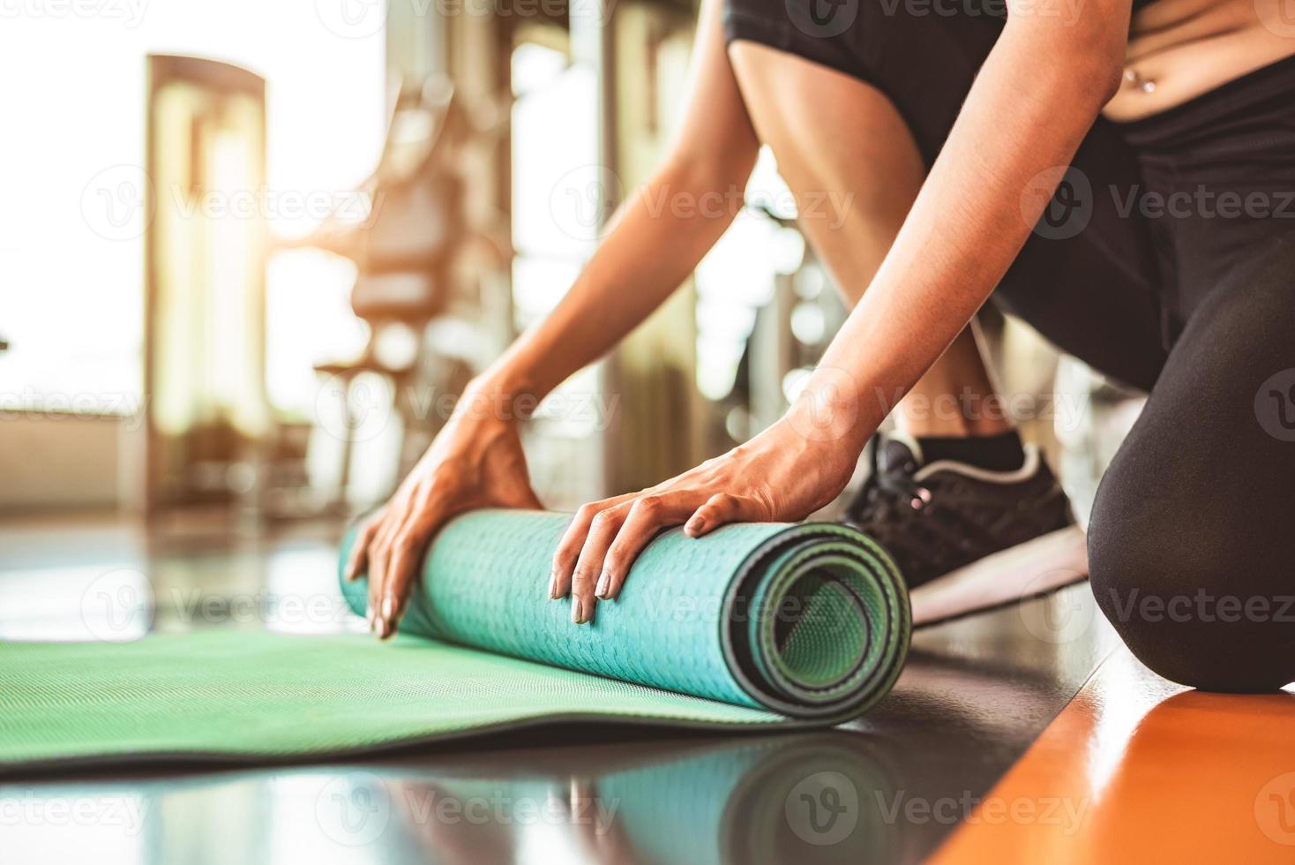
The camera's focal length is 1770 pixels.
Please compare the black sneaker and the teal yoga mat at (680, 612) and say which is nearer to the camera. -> the teal yoga mat
